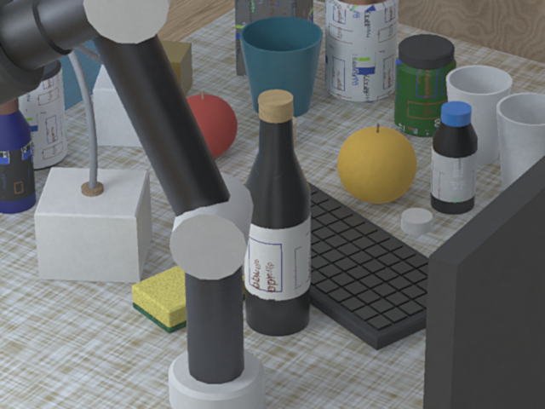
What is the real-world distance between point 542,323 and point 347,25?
83.2cm

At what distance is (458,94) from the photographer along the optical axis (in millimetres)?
1990

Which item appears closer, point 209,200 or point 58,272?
point 209,200

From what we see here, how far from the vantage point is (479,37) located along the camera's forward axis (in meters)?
2.394

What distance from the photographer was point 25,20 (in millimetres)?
1449

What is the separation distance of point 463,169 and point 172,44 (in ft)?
1.378

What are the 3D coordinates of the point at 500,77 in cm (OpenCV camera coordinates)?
(24.0, -13.4, 202.8)

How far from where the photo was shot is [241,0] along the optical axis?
7.111ft

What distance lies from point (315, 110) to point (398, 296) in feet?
1.346

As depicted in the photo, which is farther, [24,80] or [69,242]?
[69,242]

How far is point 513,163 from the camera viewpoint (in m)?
1.949

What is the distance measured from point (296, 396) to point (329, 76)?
56.9cm

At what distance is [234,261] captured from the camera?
5.128ft

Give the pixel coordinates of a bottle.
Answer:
[278,226]

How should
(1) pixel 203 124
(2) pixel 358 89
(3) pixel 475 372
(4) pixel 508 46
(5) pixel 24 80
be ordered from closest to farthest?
(3) pixel 475 372 → (5) pixel 24 80 → (1) pixel 203 124 → (2) pixel 358 89 → (4) pixel 508 46

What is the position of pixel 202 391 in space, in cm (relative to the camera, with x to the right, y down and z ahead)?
(-6.0, 15.9, 163.1)

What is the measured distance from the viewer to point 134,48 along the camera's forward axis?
4.870 ft

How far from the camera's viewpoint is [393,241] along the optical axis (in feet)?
6.137
